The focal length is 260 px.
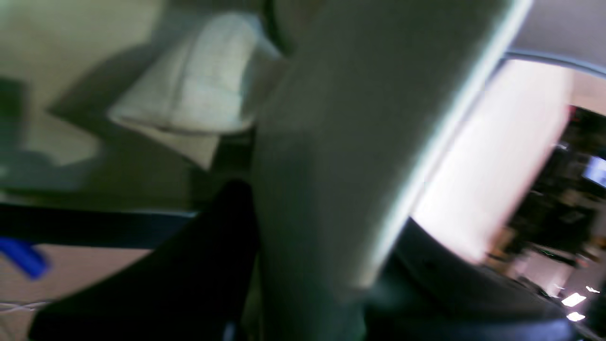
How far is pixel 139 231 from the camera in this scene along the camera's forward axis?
18.4 centimetres

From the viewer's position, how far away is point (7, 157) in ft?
0.413

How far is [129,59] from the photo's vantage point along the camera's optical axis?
13.7 centimetres

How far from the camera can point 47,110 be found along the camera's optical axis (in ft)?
0.416

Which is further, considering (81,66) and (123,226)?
(123,226)

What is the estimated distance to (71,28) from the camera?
0.119m

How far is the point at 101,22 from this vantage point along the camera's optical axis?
124 mm

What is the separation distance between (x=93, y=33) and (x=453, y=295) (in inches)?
6.91

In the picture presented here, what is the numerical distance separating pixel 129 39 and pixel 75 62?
2.7 cm

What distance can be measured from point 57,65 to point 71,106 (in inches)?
0.80

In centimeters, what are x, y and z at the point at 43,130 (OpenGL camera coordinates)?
(-13.1, 2.0, -12.9)

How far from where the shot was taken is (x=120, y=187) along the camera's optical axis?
0.164 m

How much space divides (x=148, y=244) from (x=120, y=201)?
4.4cm

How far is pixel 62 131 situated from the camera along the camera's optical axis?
0.440 ft

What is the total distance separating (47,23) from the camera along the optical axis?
114 millimetres

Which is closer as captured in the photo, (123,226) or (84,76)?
(84,76)

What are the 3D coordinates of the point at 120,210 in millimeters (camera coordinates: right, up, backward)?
(-121, -26, -170)

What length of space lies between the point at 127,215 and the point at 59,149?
0.057 metres

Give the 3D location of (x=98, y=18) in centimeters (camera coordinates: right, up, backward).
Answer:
(-9.9, 7.3, -12.3)

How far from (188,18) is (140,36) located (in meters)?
0.027
